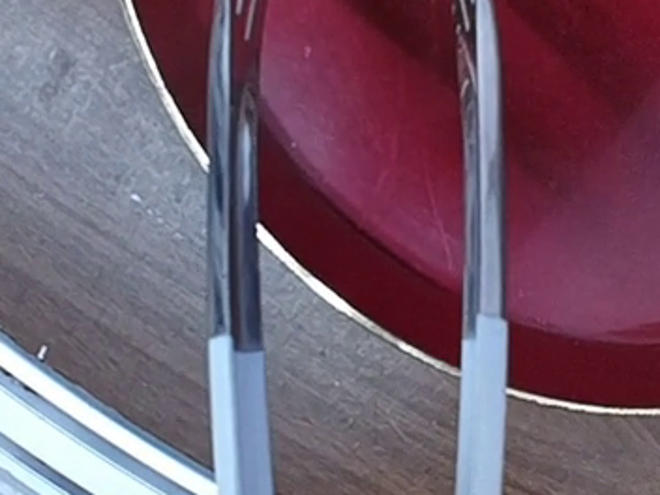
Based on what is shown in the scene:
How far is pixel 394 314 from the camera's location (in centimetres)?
15.8

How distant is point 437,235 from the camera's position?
0.17 m

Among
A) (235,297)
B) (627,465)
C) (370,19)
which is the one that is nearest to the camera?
(235,297)

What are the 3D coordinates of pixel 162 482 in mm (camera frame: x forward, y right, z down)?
(215, -61, 85)

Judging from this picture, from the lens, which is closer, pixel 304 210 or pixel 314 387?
pixel 304 210

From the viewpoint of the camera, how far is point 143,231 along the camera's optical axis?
0.593 ft

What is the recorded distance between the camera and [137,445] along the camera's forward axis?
8.26 inches

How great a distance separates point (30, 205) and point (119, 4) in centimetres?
6.7

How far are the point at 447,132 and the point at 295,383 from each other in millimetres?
89

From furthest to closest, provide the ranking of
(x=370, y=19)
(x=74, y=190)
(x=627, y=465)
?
(x=627, y=465) → (x=74, y=190) → (x=370, y=19)

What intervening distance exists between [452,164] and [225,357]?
10.1cm

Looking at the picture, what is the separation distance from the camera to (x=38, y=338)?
0.20 metres

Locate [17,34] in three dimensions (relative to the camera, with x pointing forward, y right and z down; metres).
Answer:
(0.163, -0.091, -0.061)

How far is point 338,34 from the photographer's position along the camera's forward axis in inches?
6.05

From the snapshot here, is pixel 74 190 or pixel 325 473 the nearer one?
pixel 74 190

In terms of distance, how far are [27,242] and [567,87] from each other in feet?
0.54

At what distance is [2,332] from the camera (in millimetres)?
198

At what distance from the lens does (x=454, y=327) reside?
16.7cm

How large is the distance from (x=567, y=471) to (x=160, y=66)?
0.591 feet

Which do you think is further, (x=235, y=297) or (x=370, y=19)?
(x=370, y=19)

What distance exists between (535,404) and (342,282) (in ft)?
0.27

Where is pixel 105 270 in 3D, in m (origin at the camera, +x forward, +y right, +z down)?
(0.186, -0.068, 0.007)

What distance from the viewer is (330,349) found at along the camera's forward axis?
0.621ft
